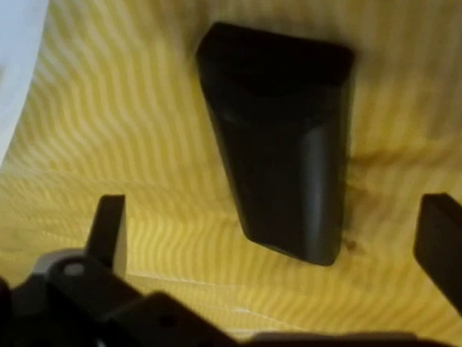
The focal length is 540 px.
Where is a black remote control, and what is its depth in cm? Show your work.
Location: (283, 151)
Edge pixels: (216, 140), (348, 149)
Span in pixels = sqrt((348 - 216)^2 + (149 - 140)^2) = 132 px
Physical span: about 5.0 cm
Distance from the camera = focal length * physical span / span in pixels = 540 * 5.0 / 132 = 20.5 cm
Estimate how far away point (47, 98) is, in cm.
25.6
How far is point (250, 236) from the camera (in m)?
0.29
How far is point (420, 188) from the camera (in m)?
0.22
